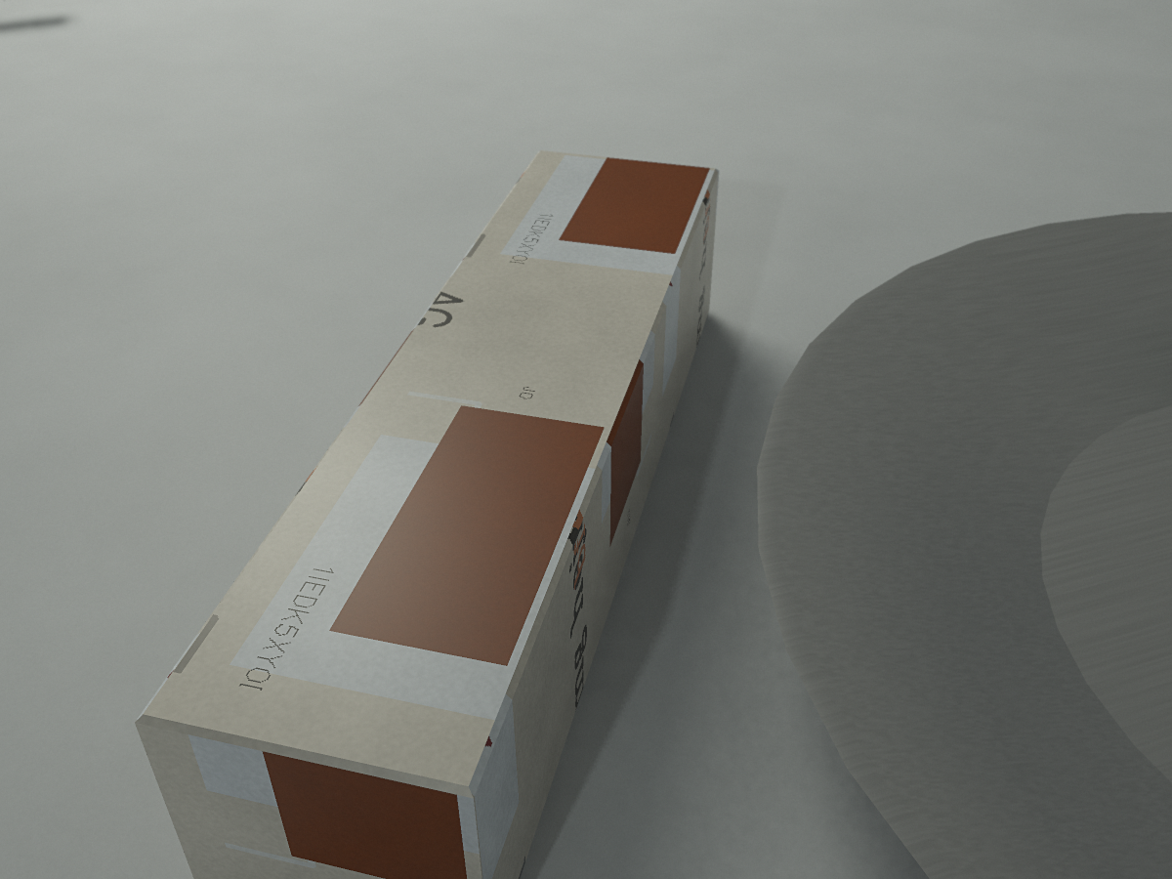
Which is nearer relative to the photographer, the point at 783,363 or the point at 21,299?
the point at 783,363

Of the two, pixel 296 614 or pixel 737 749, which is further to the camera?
pixel 737 749

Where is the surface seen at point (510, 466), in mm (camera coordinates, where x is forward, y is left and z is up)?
(170, 11, -4)

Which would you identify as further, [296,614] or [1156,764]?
[1156,764]

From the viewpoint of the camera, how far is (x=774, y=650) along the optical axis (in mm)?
190

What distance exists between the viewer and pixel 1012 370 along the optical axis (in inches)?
9.29

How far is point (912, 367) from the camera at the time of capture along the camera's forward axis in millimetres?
229

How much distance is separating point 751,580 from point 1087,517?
0.210ft

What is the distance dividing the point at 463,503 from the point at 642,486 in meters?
0.056

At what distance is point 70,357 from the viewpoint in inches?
10.27

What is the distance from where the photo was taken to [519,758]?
0.145 metres

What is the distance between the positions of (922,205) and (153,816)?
0.251m

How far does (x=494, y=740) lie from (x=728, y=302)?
0.169 m

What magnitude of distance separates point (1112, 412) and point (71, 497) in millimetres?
208

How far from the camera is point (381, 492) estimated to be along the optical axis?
0.165 meters

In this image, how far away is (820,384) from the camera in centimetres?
21.7

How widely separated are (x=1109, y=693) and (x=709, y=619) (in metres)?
0.063

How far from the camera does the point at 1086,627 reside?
0.619 feet

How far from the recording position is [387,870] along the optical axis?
13.9 centimetres

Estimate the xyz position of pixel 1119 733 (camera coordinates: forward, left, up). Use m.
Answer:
(0.171, -0.080, -0.044)

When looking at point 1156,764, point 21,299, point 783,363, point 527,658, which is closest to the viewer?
point 527,658

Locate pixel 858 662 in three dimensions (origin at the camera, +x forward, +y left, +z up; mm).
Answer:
(164, -39, -32)

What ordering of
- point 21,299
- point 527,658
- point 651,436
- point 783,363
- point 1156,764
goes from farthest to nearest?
point 21,299
point 783,363
point 651,436
point 1156,764
point 527,658
